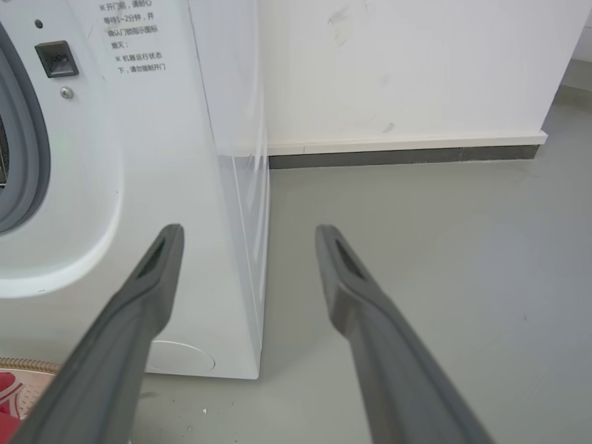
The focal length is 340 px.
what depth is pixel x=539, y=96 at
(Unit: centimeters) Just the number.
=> 82.8
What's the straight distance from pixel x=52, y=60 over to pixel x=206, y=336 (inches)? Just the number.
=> 13.1
